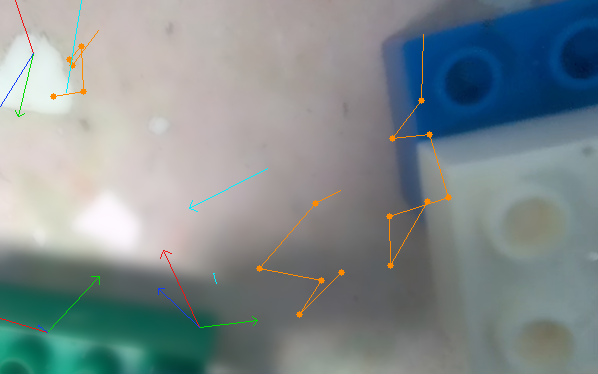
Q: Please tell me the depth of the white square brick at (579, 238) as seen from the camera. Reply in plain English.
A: 7.8 cm or so.
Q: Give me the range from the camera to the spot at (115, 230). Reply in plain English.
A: Roughly 11.7 cm.
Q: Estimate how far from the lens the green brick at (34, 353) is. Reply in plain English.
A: It's about 10.2 cm away.
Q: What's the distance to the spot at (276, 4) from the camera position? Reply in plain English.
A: That's 10.7 cm.
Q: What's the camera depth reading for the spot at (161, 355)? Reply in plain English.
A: It's roughly 10.5 cm from the lens.
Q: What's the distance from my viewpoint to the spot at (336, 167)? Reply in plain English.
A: I'd say 11.5 cm.
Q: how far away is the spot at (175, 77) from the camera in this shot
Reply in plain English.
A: 10.9 cm or so.
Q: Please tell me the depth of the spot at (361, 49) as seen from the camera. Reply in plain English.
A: Somewhere near 11.0 cm.
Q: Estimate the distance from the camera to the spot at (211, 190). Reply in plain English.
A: Around 11.5 cm.
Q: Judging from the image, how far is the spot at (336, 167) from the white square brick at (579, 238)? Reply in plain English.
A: They're about 4.9 cm apart.
